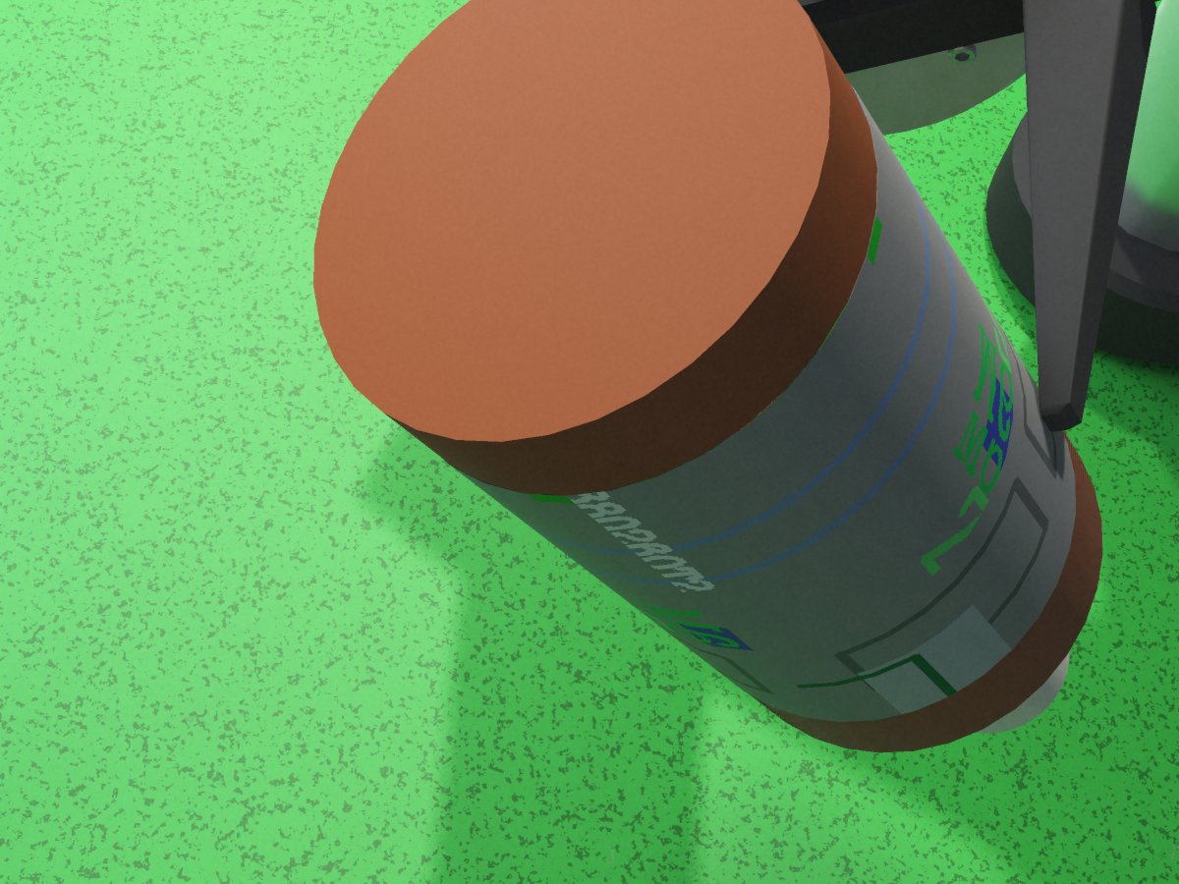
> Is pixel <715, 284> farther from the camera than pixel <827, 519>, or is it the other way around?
Pixel <827, 519>, I'd say.
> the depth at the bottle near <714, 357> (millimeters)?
The bottle near <714, 357> sits about 191mm away.
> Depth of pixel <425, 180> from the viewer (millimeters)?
Somewhere near 220mm.
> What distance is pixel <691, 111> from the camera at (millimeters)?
That's 205mm.
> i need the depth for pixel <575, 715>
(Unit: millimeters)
Close to 506mm.
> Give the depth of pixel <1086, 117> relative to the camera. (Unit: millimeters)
Close to 276mm.
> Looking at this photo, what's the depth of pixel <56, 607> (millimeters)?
500mm.
